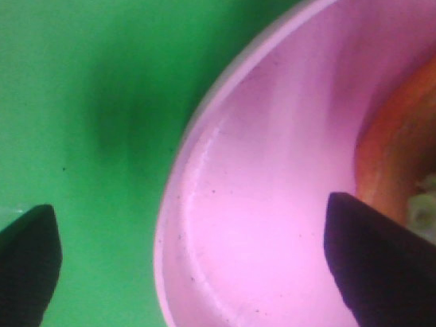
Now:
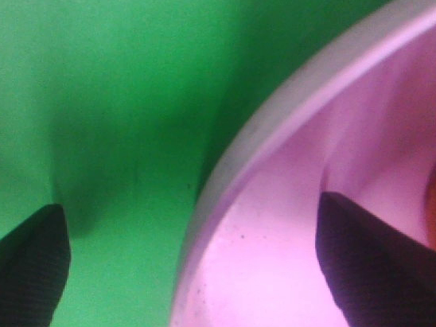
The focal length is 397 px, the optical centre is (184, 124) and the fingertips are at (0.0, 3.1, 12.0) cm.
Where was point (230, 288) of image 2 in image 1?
[205, 242]
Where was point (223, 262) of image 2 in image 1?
[199, 213]
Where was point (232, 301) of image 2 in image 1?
[208, 254]
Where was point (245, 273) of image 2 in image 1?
[217, 228]
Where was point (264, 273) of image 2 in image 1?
[233, 228]
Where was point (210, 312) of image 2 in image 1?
[190, 258]
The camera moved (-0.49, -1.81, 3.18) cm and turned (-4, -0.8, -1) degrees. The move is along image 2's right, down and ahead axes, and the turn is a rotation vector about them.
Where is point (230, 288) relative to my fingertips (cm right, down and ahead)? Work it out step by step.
In image 1: (205, 242)
Lens distortion: small
With the camera's turn undone = (205, 242) rotated by (4, 0.8, 1) degrees = (208, 213)
Shift in y = 213 − 288 = -75 px
Pixels from centre = 213 − 124 = 89 px
Depth = (focal length × move down − pixels from centre × move ahead) / shift = (397 × (-1.81) − 89 × 3.18) / (-75) = (-718.57 − 283.02) / (-75) = -1001.59 / (-75) = 13.4 cm
Right of the camera = (x − centre x) × depth / focal length = (230 − 184) × 13.4 / 397 = 1.6 cm
Down from the camera = (y − centre y) × depth / focal length = (288 − 124) × 13.4 / 397 = 5.5 cm
From the fingertips = (right, down, depth) − fingertips = (1.6, 5.5, 13.4) − (0.0, 3.1, 12.0) = (1.6, 2.4, 1.4) cm
Is that point where the fingertips would close? no
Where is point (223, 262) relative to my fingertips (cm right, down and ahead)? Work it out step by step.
In image 1: (199, 213)
Lens distortion: small
With the camera's turn undone = (199, 213) rotated by (4, 0.8, 1) degrees = (203, 185)
Shift in y = 185 − 262 = -77 px
Pixels from centre = 185 − 124 = 61 px
Depth = (focal length × move down − pixels from centre × move ahead) / shift = (397 × (-1.81) − 61 × 3.18) / (-77) = (-718.57 − 193.98) / (-77) = -912.55 / (-77) = 11.9 cm
Right of the camera = (x − centre x) × depth / focal length = (223 − 184) × 11.9 / 397 = 1.2 cm
Down from the camera = (y − centre y) × depth / focal length = (262 − 124) × 11.9 / 397 = 4.1 cm
From the fingertips = (right, down, depth) − fingertips = (1.2, 4.1, 11.9) − (0.0, 3.1, 12.0) = (1.2, 1.0, -0.1) cm
Is that point where the fingertips would close? yes
